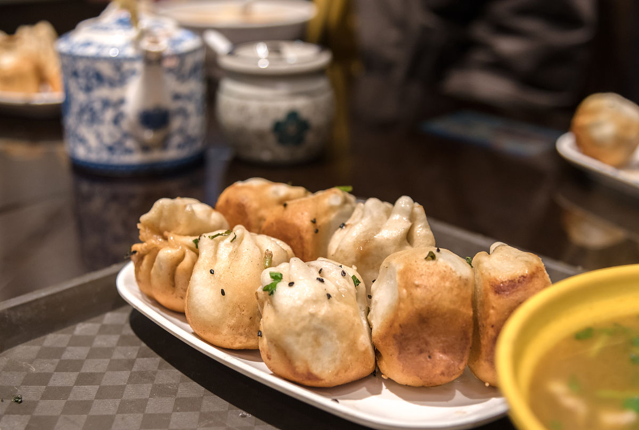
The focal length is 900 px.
Q: Which of the fried dumpling on plate near (x=500, y=299) and the blue and white porcelain teapot near (x=133, y=93) is the camera farther from?
A: The blue and white porcelain teapot
Q: Would you say the surface at (x=595, y=208) sits under 54 inches away from the camera? Return a boolean.
A: True
Q: If I'm looking through this camera, how far away is the surface at (x=272, y=222), in inches? No need to be exact. Spell it out.
A: Nineteen inches
Q: Range to the surface at (x=522, y=261), in inches? No need to be exact. Spell it out.
A: Seventeen inches
Q: how far between the blue and white porcelain teapot near (x=133, y=93) and the fried dumpling on plate near (x=500, y=299)
Give it in inches. No need to be exact. Spell it out.
A: Thirteen inches
Q: Say the depth of the surface at (x=190, y=272). Give it in inches. No need to be exact. Spell it out.
A: Eighteen inches
Q: Using depth, how far is the surface at (x=190, y=272) from the surface at (x=595, y=208), in inches? No need to be exact. Spell it out.
A: Thirteen inches
Q: Please estimate how far the surface at (x=522, y=261) lies from the surface at (x=272, y=222). Give it in inches. No need to be exact. Spell it out.
A: Five inches
